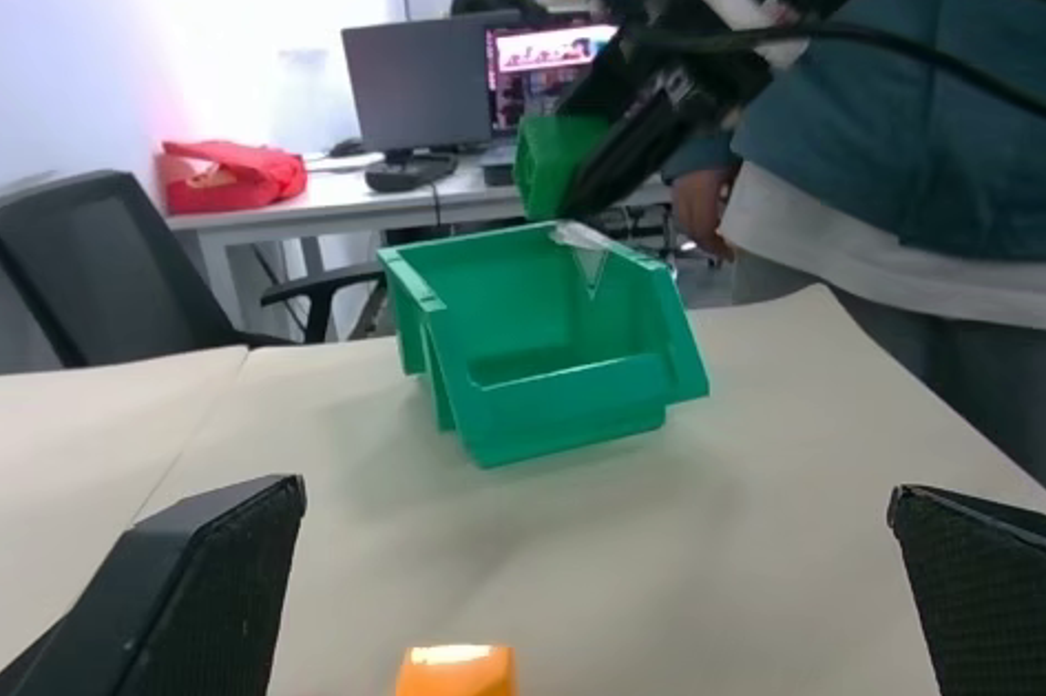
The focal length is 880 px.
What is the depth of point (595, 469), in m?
0.45
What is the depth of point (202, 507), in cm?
8.2
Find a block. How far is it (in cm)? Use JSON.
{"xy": [569, 157], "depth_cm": 39.8}
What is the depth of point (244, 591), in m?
0.08
